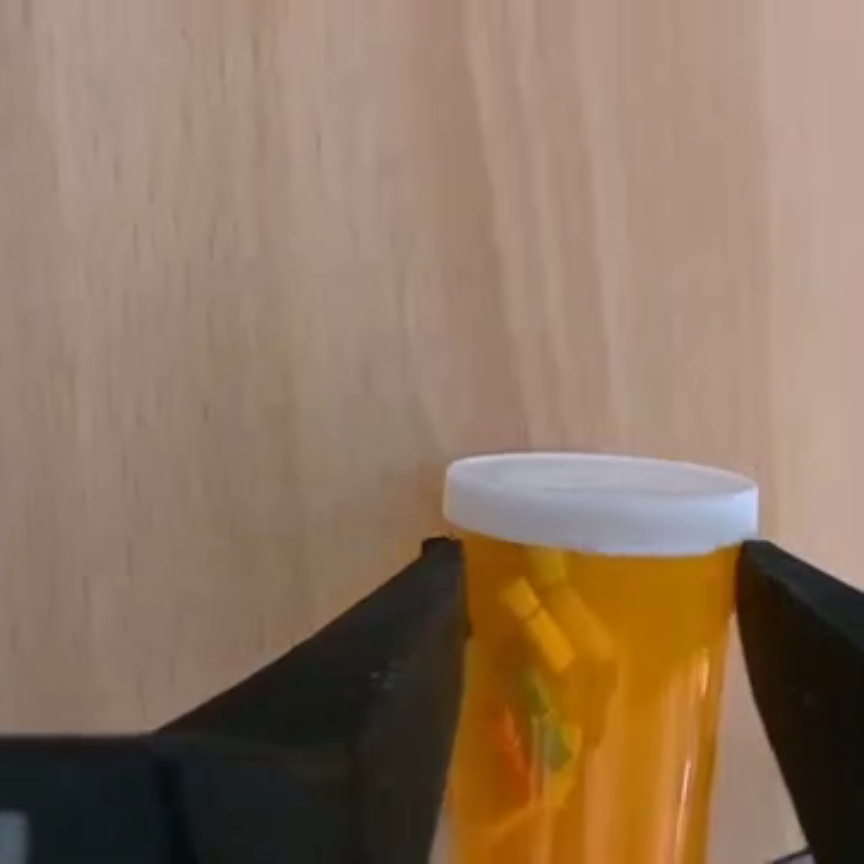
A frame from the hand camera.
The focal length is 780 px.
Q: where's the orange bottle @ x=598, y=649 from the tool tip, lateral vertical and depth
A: left by 3 mm; down by 3 mm; back by 15 mm
